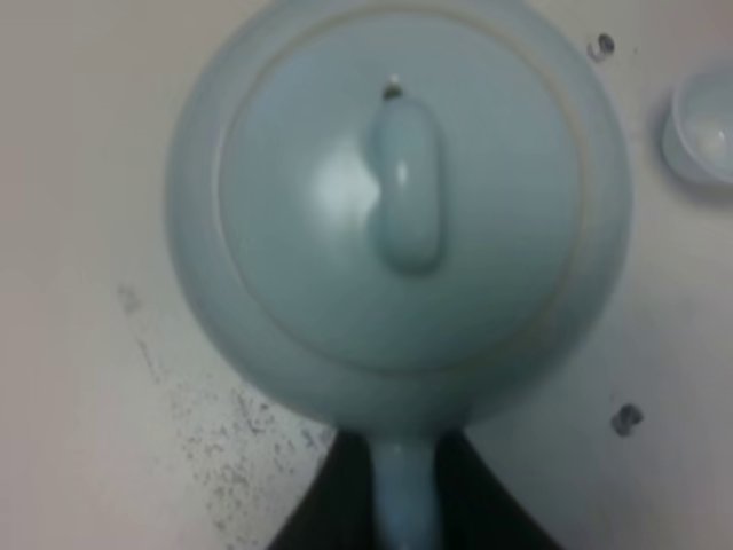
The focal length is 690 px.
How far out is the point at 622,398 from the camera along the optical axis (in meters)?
0.265

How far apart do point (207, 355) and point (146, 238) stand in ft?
0.168

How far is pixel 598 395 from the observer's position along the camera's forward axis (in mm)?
265

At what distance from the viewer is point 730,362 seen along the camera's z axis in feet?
0.887

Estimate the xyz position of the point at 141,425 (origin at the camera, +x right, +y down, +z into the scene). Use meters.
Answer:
(-0.080, 0.053, 0.250)

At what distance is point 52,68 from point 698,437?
0.947 feet

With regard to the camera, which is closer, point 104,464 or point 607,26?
point 104,464

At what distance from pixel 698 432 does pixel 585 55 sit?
6.23 inches

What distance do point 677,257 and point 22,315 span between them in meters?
0.253

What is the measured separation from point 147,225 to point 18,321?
0.188 feet

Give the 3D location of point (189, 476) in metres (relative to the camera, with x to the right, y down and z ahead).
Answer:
(-0.062, 0.070, 0.248)

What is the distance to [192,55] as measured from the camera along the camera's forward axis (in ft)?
0.924

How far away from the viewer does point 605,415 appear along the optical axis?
10.37 inches

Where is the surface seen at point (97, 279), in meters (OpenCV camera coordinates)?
(-0.100, 0.000, 0.260)

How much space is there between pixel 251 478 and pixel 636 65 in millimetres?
229

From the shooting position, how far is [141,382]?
253 millimetres

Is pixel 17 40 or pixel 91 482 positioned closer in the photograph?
pixel 91 482

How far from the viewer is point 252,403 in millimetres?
254

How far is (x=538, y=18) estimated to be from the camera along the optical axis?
28.3 cm

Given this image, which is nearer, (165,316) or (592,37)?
(165,316)

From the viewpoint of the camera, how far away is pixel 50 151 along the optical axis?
27.0 cm
